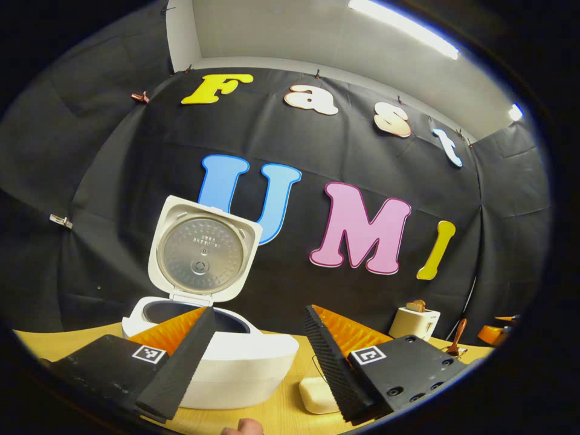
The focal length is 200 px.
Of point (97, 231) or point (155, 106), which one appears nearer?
point (97, 231)

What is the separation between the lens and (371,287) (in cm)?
60.7

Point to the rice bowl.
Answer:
(319, 396)

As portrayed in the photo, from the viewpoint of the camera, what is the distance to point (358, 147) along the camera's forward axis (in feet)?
2.219

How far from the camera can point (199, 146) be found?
0.600 meters

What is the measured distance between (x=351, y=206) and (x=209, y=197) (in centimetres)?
45.5

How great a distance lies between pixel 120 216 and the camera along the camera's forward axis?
0.507m

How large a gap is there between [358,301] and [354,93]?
1085 millimetres

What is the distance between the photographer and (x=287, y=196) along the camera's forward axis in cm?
59.9

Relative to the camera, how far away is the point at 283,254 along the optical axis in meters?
0.584

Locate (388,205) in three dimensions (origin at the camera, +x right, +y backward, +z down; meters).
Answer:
(0.353, -0.623, -0.051)

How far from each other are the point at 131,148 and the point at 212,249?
645mm

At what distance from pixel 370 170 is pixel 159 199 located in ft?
2.475

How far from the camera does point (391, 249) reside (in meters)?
0.604

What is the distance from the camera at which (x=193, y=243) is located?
15.09 inches

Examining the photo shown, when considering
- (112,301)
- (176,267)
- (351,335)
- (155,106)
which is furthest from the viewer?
(155,106)

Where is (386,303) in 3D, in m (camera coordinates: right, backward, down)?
(0.380, -0.602, 0.359)

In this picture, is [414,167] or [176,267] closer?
[176,267]

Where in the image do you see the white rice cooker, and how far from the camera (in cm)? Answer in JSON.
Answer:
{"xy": [243, 362], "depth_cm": 15.4}
